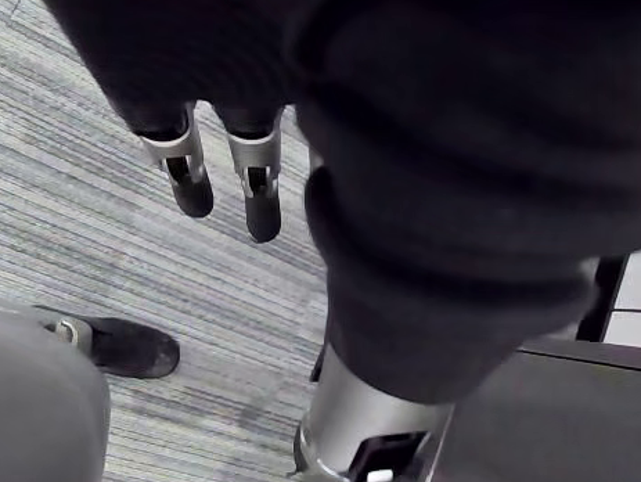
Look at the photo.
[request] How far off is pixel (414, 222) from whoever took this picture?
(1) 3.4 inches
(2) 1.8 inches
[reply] (1)
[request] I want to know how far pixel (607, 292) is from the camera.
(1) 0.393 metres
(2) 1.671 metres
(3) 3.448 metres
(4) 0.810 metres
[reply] (4)
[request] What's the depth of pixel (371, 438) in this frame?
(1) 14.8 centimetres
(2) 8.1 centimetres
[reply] (1)
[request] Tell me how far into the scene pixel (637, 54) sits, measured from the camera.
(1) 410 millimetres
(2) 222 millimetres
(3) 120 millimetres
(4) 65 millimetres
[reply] (4)
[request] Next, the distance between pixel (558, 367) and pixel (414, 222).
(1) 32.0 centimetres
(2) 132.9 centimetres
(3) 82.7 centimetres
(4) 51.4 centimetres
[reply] (1)
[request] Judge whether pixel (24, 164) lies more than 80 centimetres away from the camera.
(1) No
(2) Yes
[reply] (1)
